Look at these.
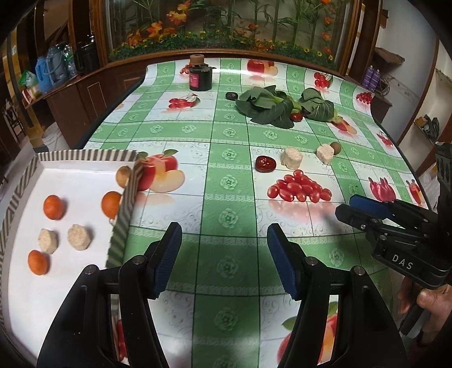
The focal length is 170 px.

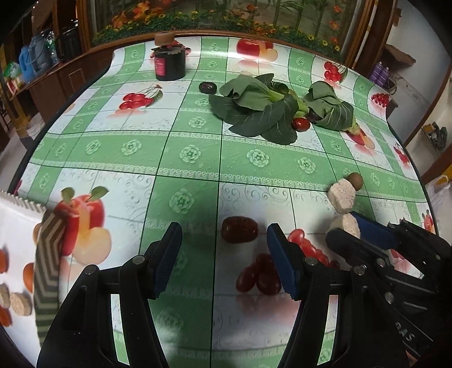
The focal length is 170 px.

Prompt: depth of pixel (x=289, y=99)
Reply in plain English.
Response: The depth of pixel (x=289, y=99) is 18.8 cm.

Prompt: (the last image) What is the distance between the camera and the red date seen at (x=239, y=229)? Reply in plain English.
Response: From where the picture was taken, the red date seen at (x=239, y=229) is about 11.7 cm away.

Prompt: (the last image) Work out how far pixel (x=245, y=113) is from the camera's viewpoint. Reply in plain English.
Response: The distance from the camera to pixel (x=245, y=113) comes out to 19.6 cm.

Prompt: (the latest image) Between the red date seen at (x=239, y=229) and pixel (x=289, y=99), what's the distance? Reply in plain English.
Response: The Euclidean distance from the red date seen at (x=239, y=229) to pixel (x=289, y=99) measures 17.1 cm.

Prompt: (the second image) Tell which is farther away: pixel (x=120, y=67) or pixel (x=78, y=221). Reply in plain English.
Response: From the camera's viewpoint, the farther of pixel (x=120, y=67) and pixel (x=78, y=221) is pixel (x=120, y=67).

